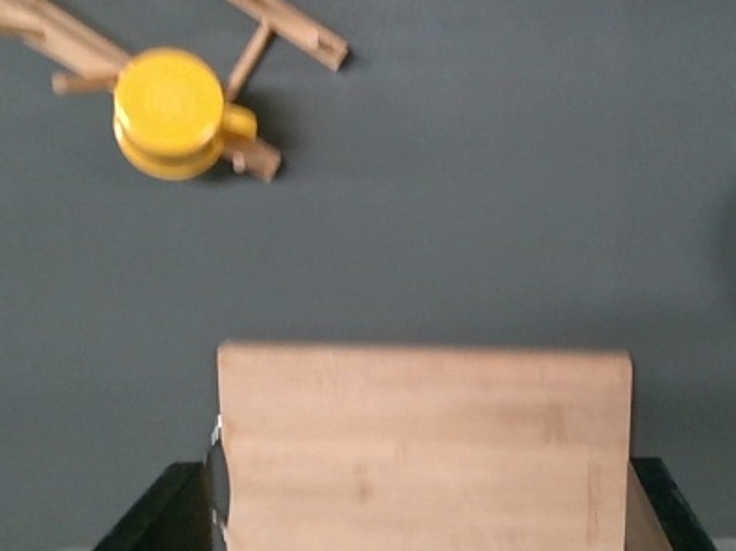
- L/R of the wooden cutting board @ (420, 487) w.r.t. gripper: Left.
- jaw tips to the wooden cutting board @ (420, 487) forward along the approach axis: 406 mm.
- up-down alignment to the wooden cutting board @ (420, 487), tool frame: Down 180 mm.
